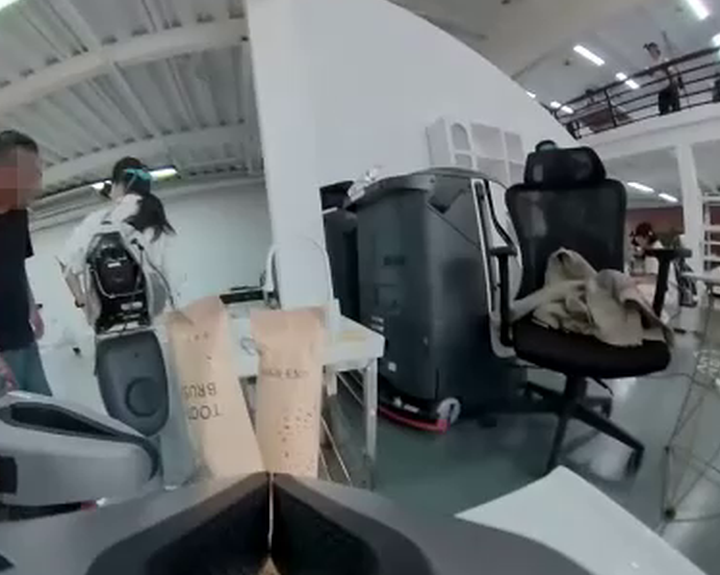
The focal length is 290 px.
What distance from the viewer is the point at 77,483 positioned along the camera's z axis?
0.231 ft

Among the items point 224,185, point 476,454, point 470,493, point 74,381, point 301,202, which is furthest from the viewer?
point 224,185

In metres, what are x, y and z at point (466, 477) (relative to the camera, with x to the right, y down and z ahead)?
(0.393, 0.613, 0.870)

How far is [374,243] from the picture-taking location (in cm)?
136.0

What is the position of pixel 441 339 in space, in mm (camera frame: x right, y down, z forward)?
(325, 196, 1160)

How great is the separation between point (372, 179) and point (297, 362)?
1.319 meters

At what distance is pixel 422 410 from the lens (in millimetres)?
1154

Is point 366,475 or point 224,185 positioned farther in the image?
point 224,185

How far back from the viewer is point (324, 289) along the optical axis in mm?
1454

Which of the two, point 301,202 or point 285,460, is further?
point 301,202

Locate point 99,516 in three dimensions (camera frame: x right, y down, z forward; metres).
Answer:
(-0.064, 0.059, 0.040)

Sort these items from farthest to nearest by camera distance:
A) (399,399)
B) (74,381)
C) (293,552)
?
(74,381)
(399,399)
(293,552)

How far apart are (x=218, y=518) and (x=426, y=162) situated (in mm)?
2920

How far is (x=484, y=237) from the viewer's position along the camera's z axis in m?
1.228

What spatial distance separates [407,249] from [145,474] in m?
1.155

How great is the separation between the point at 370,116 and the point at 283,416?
2.768m

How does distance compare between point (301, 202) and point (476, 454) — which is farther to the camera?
point (301, 202)

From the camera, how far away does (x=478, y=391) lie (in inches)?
49.04

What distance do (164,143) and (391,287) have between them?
3435mm

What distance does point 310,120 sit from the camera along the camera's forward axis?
1425mm

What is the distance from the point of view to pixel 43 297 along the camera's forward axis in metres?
3.169

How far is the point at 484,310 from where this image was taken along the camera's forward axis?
1.235m

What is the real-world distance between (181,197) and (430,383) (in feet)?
15.069
